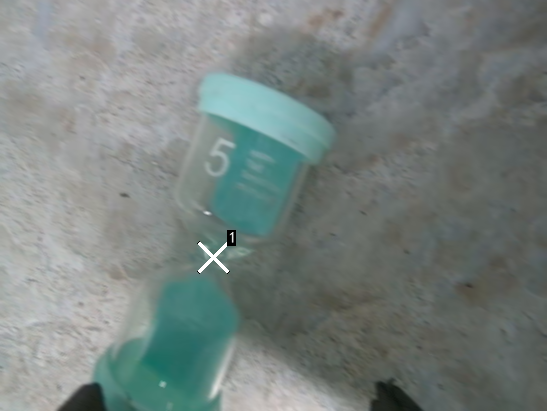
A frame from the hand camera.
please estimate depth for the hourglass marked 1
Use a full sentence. The photo places the hourglass marked 1 at a depth of 133 mm.
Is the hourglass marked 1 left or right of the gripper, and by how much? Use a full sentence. Seen from the wrist camera, the hourglass marked 1 is offset from the fingertips by 7 mm to the left.
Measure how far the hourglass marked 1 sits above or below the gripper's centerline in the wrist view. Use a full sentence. In the wrist camera image, the vertical offset of the hourglass marked 1 from the gripper's pointing line is 13 mm up.
